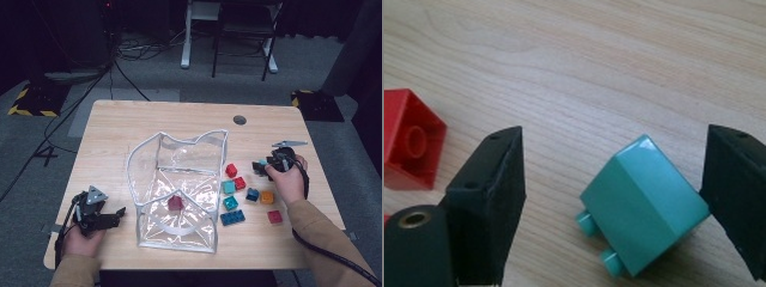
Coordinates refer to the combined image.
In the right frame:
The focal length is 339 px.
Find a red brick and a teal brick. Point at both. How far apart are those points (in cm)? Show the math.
Red brick: pixel (393, 138), depth ≈ 12.1 cm
Teal brick: pixel (644, 205), depth ≈ 10.2 cm
Offset in the image plane ≈ 8.9 cm
Depth offset = 12.1 - 10.2 = 1.9 cm
Distance = √(offset in the image plane² + depth offset²) = √(8.9² + 1.9²) = 9.1 cm
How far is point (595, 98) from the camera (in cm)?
15.5
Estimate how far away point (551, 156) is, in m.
0.144
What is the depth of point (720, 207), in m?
0.089
